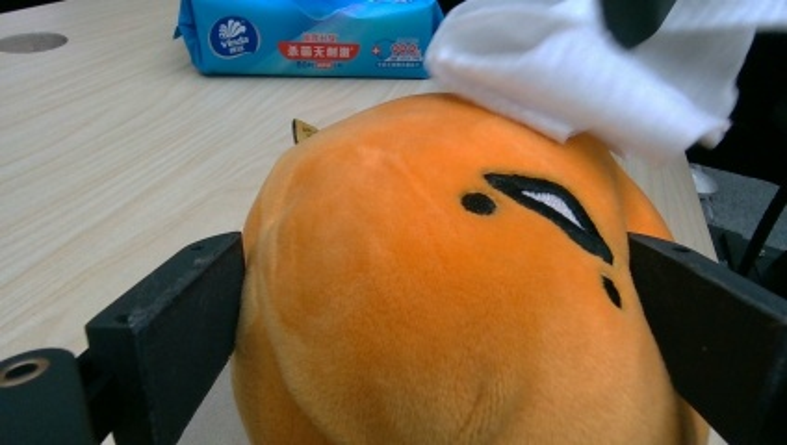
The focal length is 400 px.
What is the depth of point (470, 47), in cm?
9.7
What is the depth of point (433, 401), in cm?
6.1
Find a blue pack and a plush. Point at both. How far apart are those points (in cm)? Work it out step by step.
Blue pack: at (273, 38), depth ≈ 29.2 cm
Plush: at (444, 327), depth ≈ 6.5 cm
Difference in the image plane ≈ 17.9 cm
Depth difference = 29.2 - 6.5 = 22.7 cm
Distance = √(difference in the image plane² + depth difference²) = √(17.9² + 22.7²) = 28.9 cm
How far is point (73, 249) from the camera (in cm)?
17.4
